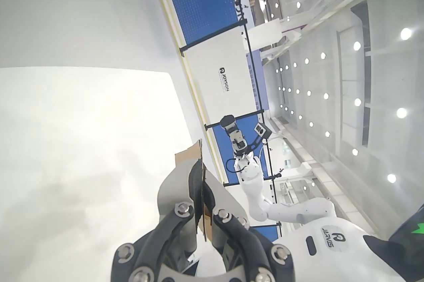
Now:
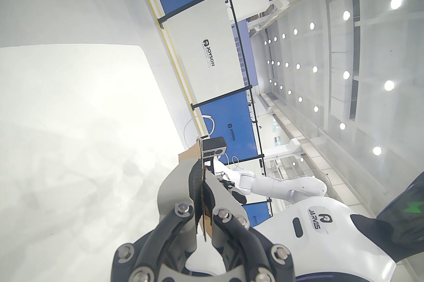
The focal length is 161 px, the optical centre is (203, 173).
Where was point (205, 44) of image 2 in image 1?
[221, 71]
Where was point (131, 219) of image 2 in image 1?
[150, 225]
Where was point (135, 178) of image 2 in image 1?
[156, 187]
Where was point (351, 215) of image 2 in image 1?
[364, 236]
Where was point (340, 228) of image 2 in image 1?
[352, 247]
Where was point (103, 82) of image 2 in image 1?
[137, 102]
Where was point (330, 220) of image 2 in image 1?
[343, 239]
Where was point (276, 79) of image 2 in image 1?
[287, 104]
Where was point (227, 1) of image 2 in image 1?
[243, 33]
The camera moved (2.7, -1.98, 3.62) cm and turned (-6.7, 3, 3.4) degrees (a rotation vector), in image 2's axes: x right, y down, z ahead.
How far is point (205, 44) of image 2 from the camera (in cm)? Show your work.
Match in image 1: (221, 71)
Lens distortion: too large to triangulate
Estimated depth ≈ 253.5 cm
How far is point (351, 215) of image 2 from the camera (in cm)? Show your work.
Match in image 1: (364, 236)
Lens distortion: too large to triangulate
Estimated depth ≈ 43.9 cm
